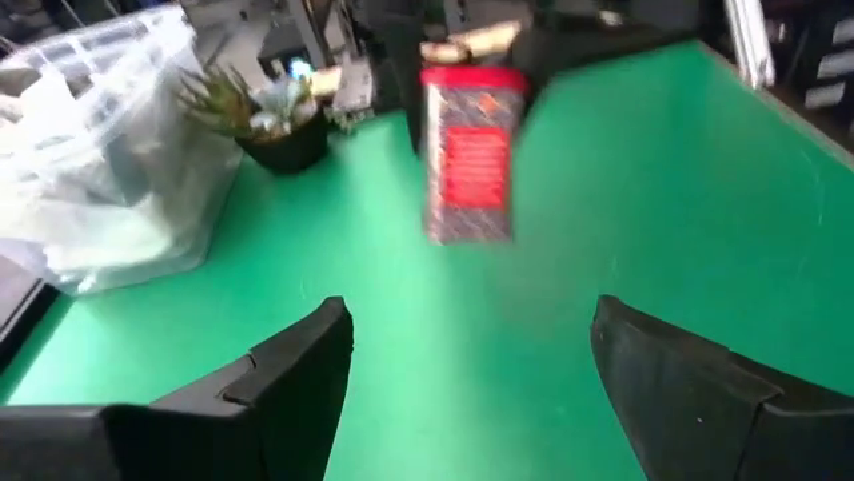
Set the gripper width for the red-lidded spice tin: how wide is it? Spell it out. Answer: Four centimetres
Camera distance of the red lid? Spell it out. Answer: Twenty centimetres
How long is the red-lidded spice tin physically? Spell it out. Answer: Eight centimetres
